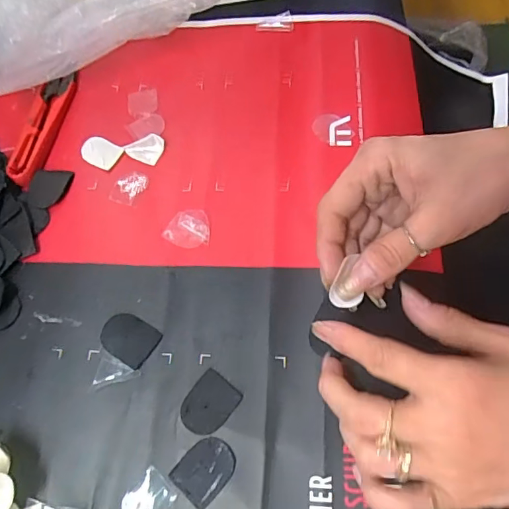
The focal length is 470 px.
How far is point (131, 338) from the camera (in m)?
0.295
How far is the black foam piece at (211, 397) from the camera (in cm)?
27.8
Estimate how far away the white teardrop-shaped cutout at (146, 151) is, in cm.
35.2
